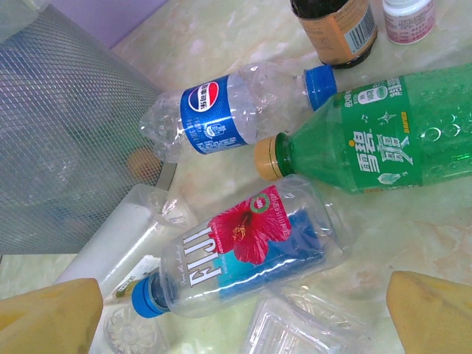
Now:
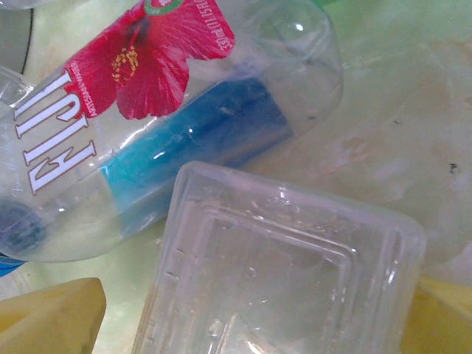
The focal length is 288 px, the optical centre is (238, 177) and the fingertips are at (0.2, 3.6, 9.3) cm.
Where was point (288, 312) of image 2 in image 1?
out of view
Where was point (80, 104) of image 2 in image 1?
[215, 245]
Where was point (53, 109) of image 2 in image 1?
[202, 244]
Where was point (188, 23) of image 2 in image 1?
[269, 220]
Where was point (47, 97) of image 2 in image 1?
[200, 237]
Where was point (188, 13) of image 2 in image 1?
[270, 214]
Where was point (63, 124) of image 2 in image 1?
[206, 253]
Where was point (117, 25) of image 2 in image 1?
[236, 210]
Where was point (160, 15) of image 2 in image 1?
[257, 213]
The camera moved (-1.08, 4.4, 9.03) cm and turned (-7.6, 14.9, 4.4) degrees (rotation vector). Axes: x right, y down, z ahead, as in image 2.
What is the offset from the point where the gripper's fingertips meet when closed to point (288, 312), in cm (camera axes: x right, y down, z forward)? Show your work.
Match in image 1: out of view, so can't triangulate
Depth ≈ 6.3 cm
Right of the camera = (x − centre x) × depth / focal length = (288 − 238) × 6.3 / 288 = 1.1 cm
Down from the camera = (y − centre y) × depth / focal length = (312 − 177) × 6.3 / 288 = 3.0 cm
Offset = (right, down, depth) − fingertips = (1.1, 3.0, 6.3) − (0.2, 3.6, 9.3) = (0.9, -0.6, -3.0) cm
Between the fingers? no
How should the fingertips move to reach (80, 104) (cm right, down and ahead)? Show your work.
Match in image 1: (215, 245)
Lens distortion: small
With the camera's turn undone = (215, 245) rotated by (7.6, -14.9, -4.4) degrees = (142, 213)
Shift in y = 213 − 104 = 109 px
Pixels from centre = 213 − 177 = 36 px
Depth = (focal length × move down − pixels from centre × move ahead) / shift = (288 × 4.4 − 36 × 9.03) / 109 = (1267.2 − 325.08) / 109 = 942.12 / 109 = 8.6 cm
Right of the camera = (x − centre x) × depth / focal length = (80 − 238) × 8.6 / 288 = -4.7 cm
Down from the camera = (y − centre y) × depth / focal length = (104 − 177) × 8.6 / 288 = -2.2 cm
Offset = (right, down, depth) − fingertips = (-4.7, -2.2, 8.6) − (0.2, 3.6, 9.3) = (-4.9, -5.8, -0.7) cm
Between the fingers? no
